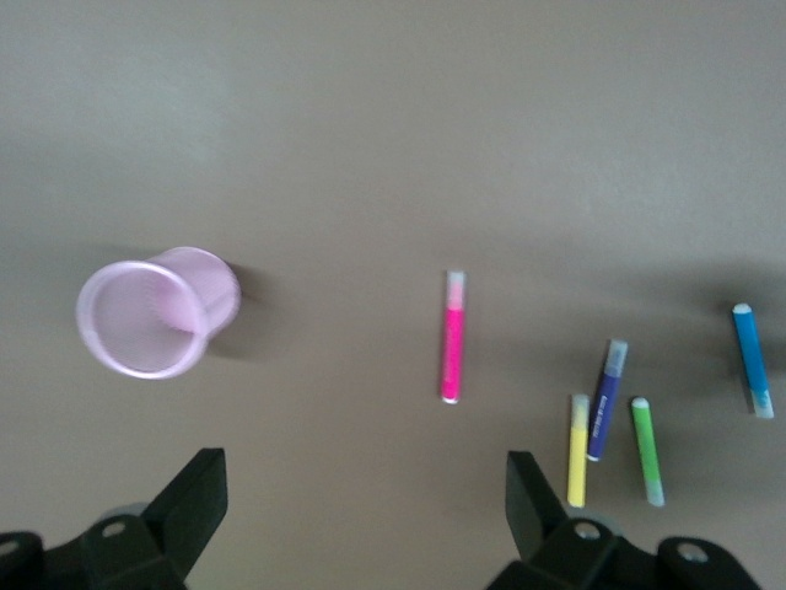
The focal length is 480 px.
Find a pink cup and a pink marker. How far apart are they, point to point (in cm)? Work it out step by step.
Pink cup: pixel (151, 314), depth ≈ 43.0 cm
Pink marker: pixel (455, 307), depth ≈ 45.3 cm
Gap across the image ≈ 27.8 cm
Depth gap = 45.3 - 43.0 = 2.3 cm
Straight-line distance = √(gap across the image² + depth gap²) = √(27.8² + 2.3²) = 27.9 cm
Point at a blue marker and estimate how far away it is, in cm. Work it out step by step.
Position in the image: (618, 347)
Opposite edges: (590, 460), (619, 340)
Size in pixels = √((619 - 590)² + (460 - 340)²) = 123 px
True size ≈ 13.0 cm
Depth = focal length × true size / size in pixels = 480 × 13.0 / 123 = 50.7 cm
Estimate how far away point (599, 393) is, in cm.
48.2
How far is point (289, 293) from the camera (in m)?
0.45
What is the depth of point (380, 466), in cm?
50.1
